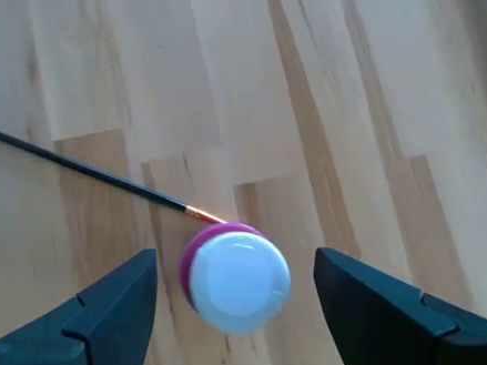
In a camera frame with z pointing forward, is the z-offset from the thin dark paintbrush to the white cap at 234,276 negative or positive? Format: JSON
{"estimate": "negative"}

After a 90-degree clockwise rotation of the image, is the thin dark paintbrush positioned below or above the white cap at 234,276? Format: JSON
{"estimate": "above"}

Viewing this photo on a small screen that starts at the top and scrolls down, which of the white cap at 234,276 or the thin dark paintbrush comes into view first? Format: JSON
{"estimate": "the thin dark paintbrush"}

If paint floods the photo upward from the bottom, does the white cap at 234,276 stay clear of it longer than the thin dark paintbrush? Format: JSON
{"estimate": "no"}

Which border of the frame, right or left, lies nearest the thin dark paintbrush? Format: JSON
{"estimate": "left"}

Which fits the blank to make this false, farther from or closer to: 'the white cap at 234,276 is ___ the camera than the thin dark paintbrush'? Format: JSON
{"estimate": "farther from"}

